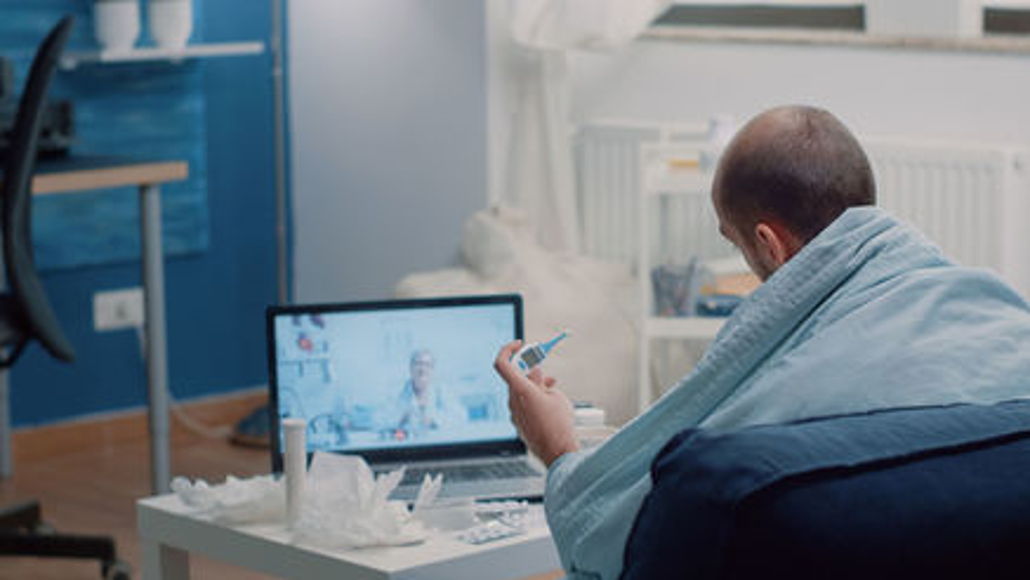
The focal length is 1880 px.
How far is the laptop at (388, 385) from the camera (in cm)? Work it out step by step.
Edge pixels: (271, 469), (540, 469)
Real size: about 36.1 cm
Size in the image = 540 - 271 = 269 px
Distance from the camera = focal length * real size / size in the image = 1880 * 36.1 / 269 = 252.3 cm
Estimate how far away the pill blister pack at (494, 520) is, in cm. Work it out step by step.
Edge pixels: (458, 534), (531, 529)
Real size: about 8.9 cm
Size in the image = sqrt((531 - 458)^2 + (534 - 529)^2) = 73 px
Distance from the camera = focal length * real size / size in the image = 1880 * 8.9 / 73 = 229.2 cm
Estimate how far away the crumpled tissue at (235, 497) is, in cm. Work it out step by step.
Edge pixels: (171, 493), (285, 491)
Real size: about 13.8 cm
Size in the image = sqrt((285 - 171)^2 + (493 - 491)^2) = 114 px
Distance from the camera = focal length * real size / size in the image = 1880 * 13.8 / 114 = 227.6 cm
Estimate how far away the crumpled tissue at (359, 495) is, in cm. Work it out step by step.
Edge pixels: (292, 532), (426, 532)
Real size: about 15.5 cm
Size in the image = 426 - 292 = 134 px
Distance from the camera = focal length * real size / size in the image = 1880 * 15.5 / 134 = 217.5 cm
